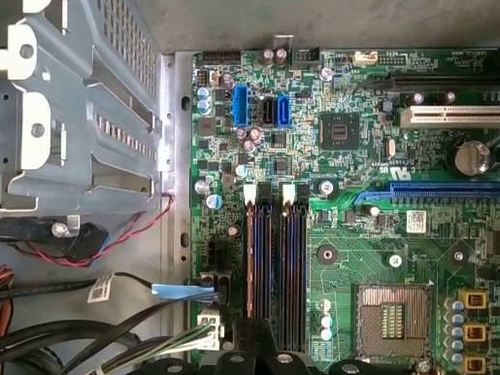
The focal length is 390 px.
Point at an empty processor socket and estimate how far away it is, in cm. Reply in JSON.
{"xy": [393, 320], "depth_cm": 22.2}
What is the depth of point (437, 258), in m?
0.22
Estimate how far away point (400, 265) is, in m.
0.22
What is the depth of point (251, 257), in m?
0.22
